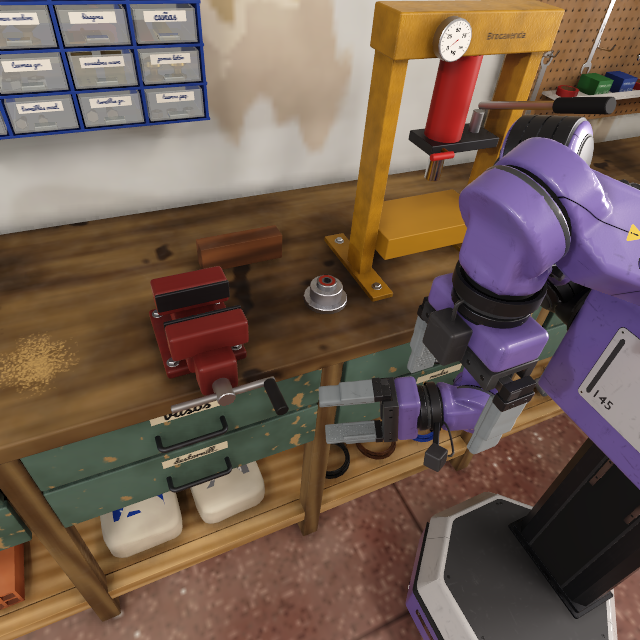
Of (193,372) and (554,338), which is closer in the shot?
(193,372)

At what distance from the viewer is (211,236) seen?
1.04 metres

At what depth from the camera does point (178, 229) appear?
1.16 m

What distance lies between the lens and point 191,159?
3.836 ft

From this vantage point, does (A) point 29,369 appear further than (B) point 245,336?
Yes

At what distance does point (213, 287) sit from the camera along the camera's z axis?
802 millimetres

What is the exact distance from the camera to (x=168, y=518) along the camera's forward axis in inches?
50.55

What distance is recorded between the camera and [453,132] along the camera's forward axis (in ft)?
2.97

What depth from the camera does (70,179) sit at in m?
1.08

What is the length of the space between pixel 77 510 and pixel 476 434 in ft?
2.70

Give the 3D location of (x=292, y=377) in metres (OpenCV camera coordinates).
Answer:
(-0.053, 0.111, 0.938)

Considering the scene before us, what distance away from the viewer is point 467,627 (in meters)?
1.15

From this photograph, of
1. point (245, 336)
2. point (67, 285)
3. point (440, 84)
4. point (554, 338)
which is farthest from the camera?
point (554, 338)

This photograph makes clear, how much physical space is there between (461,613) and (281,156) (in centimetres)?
121.8

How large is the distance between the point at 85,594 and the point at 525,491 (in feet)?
4.54

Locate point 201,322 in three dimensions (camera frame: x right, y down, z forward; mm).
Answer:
(-179, 4, 732)

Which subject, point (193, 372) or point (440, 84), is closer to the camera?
point (193, 372)

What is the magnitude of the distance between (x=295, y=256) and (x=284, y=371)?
1.100 ft

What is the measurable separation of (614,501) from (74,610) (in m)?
1.29

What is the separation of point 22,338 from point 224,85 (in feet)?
2.23

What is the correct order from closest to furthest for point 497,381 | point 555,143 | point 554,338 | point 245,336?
point 555,143
point 497,381
point 245,336
point 554,338

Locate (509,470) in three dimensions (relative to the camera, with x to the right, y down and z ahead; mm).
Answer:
(681, 541, 1744)

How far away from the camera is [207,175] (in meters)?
1.21
